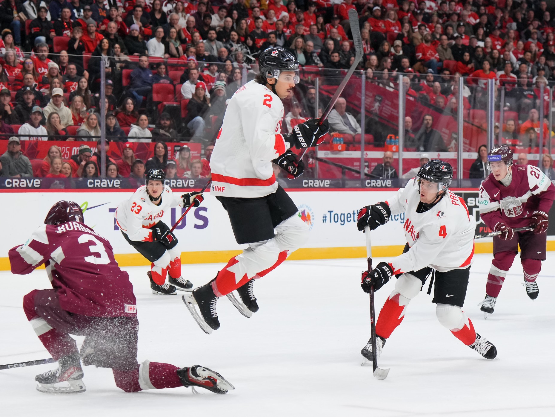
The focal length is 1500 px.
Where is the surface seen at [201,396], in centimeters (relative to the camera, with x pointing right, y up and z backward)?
(-29, -70, -561)

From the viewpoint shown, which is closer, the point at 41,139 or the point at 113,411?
the point at 113,411

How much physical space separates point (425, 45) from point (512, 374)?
17.7 metres

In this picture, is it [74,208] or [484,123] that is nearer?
[74,208]

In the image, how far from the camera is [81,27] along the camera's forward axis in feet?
59.1

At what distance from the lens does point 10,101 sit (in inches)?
577

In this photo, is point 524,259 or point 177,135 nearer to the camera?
point 524,259

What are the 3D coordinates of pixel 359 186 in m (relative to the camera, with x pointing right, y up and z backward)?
(0.99, 0.27, -17.97)

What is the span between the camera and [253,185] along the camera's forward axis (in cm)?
703

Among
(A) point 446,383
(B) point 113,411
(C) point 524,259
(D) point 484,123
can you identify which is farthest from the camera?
(D) point 484,123

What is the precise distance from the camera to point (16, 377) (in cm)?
622

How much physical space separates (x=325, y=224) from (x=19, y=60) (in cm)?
456

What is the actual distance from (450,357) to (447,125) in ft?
38.4

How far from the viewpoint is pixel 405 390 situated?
5852 mm

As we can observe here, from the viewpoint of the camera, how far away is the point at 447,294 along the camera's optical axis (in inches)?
276

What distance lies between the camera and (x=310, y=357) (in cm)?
722

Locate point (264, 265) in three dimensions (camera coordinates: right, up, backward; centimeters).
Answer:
(-6, -27, -708)

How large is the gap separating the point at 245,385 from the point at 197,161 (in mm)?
10440

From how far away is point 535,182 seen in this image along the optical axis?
10.3 metres

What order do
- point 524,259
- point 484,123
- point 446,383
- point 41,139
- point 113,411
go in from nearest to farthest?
point 113,411 < point 446,383 < point 524,259 < point 41,139 < point 484,123

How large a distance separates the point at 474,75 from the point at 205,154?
25.3 feet

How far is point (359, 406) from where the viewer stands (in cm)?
531

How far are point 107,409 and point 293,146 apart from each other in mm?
2208
